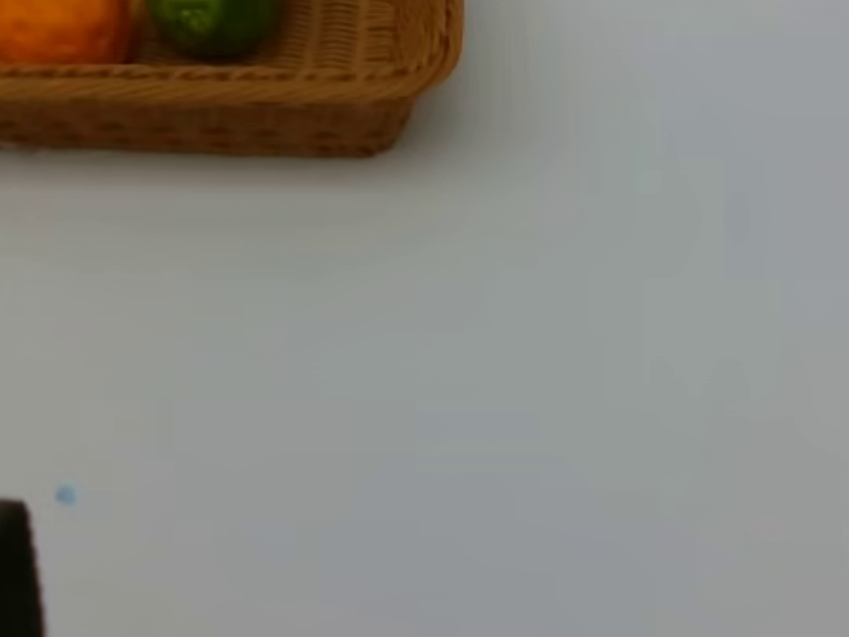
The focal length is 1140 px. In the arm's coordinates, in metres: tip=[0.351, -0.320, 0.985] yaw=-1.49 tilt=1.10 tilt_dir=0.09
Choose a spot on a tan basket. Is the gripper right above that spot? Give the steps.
Tan basket: pixel (192, 107)
Where the gripper would land: below the image
Gap right in the image ≈ -0.102 m
Gap up in the image ≈ 0.317 m
Image right, in the arm's axes = (cos(yaw), sin(yaw)) = (cos(-1.49), sin(-1.49)) = (0.081, -0.997)
Image up, in the arm's axes = (-sin(yaw), cos(yaw)) = (0.997, 0.081)
Move = gap right · image right + gap up · image up = -0.102 · (0.081, -0.997) + 0.317 · (0.997, 0.081) = (0.308, 0.127) m
Goal = tip + move = (0.351, -0.320) + (0.308, 0.127) = (0.659, -0.193) m
Length of the move = √(0.308² + 0.127²) = 0.333 m
Lined up (within 0.02 m)? 0.333 ≥ 0.02, so no
